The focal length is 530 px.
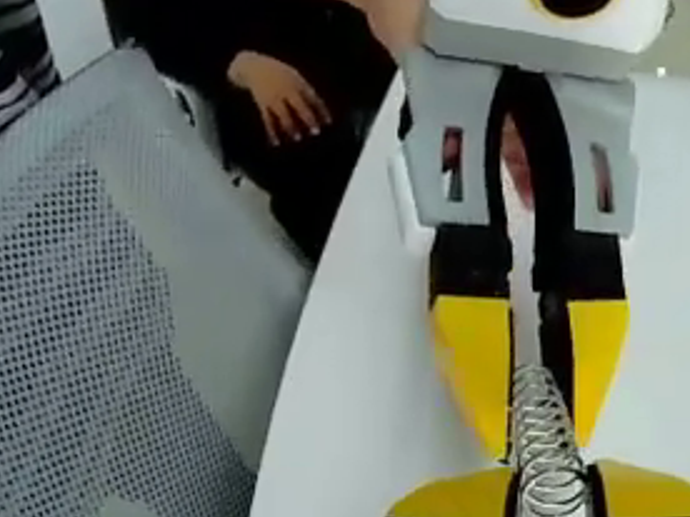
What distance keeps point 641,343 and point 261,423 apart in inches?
8.36

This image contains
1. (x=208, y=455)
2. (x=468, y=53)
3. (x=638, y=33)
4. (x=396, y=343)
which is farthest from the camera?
(x=396, y=343)

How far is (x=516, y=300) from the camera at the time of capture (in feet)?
0.939

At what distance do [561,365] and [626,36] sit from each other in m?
0.105

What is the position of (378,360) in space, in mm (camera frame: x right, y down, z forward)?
(16, 54, 277)

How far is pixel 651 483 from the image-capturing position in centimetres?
8.1

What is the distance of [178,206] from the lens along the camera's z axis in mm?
256

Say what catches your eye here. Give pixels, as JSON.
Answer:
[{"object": "grey mesh chair", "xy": [41, 373]}]

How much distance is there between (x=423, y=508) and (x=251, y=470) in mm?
203

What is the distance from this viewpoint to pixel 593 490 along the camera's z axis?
90 mm

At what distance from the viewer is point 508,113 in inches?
7.55

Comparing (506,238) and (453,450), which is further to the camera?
(453,450)

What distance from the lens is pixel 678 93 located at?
403mm

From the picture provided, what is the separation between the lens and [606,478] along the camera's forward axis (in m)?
0.090

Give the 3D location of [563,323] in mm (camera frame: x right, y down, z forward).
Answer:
(63, 20, 145)

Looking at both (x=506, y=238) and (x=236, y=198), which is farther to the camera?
(x=236, y=198)

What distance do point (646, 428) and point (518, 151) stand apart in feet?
0.485

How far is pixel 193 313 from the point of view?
0.848ft
